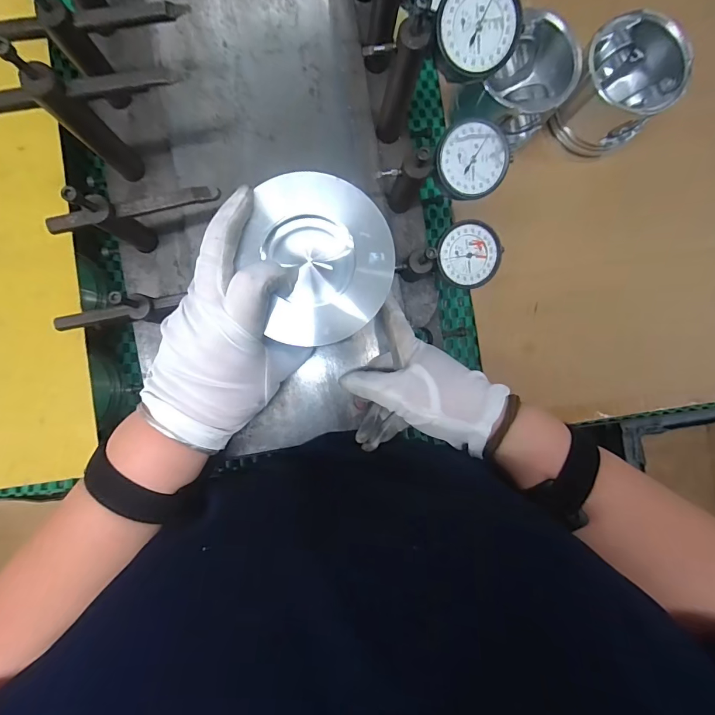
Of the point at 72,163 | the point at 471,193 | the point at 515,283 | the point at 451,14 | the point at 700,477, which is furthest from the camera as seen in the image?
the point at 700,477

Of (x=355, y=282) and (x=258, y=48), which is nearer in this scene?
(x=355, y=282)

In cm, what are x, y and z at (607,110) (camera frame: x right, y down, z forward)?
(28.5, -28.2, 45.1)

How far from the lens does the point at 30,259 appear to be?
0.38 m

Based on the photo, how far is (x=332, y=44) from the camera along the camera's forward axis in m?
0.35

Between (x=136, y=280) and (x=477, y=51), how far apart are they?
32.0 cm

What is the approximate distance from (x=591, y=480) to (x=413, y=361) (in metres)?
0.14

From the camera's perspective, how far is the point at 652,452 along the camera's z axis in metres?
1.20

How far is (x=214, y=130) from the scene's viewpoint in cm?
34.2

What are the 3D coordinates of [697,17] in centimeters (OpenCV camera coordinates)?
(46.3, -46.3, 54.2)

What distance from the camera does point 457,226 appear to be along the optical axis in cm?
31.9

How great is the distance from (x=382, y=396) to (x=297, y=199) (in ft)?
0.48

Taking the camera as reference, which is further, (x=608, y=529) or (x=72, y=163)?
(x=72, y=163)

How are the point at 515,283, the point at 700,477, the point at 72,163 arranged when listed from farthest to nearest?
the point at 700,477 → the point at 515,283 → the point at 72,163

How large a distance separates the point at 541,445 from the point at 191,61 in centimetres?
43.0

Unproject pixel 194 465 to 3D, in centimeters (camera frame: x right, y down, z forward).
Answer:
(-11.1, 7.3, 25.9)

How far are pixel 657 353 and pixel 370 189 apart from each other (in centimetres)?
43.8

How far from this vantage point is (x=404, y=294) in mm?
366

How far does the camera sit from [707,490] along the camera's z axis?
1134 mm

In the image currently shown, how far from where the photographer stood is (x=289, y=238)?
266 mm

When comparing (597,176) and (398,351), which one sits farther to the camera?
(597,176)

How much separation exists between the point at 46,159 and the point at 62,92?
0.19 m

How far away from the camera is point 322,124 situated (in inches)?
13.64
